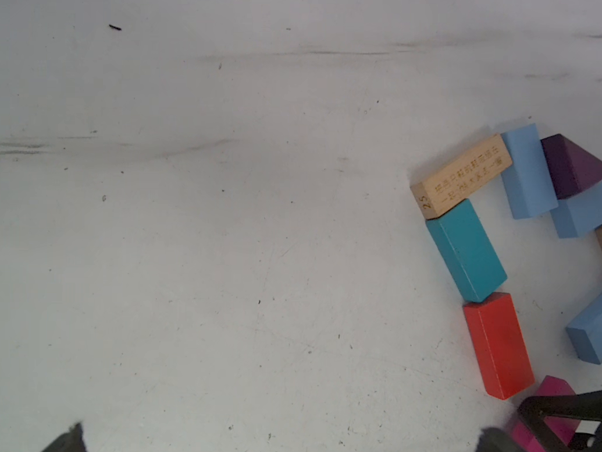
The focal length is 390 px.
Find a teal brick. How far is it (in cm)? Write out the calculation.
Position in the image: (459, 233)
Edges: (447, 212), (489, 295)
Size in the image = √((489 - 447)² + (295 - 212)²) = 93 px
Real size ≈ 5.9 cm
Depth = focal length × real size / size in the image = 390 × 5.9 / 93 = 24.7 cm
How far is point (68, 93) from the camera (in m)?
0.21
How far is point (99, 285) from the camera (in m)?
0.21
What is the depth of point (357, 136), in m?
0.26
